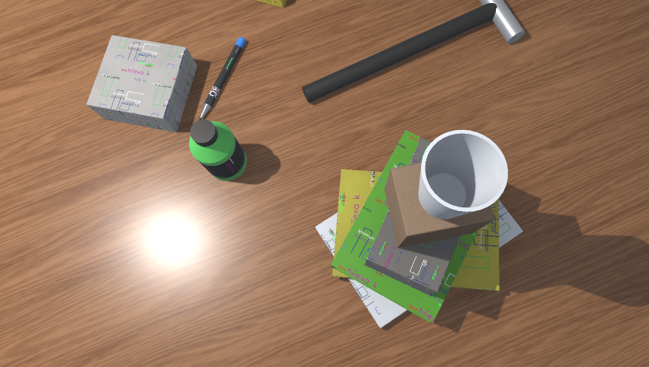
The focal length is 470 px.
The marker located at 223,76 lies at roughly 0.688 metres from the camera.
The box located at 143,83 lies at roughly 0.645 metres from the camera.
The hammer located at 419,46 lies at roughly 0.674 metres from the camera.
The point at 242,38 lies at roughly 0.703 metres from the camera.
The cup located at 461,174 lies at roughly 0.423 metres from the camera.
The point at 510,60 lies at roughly 0.686 metres from the camera.
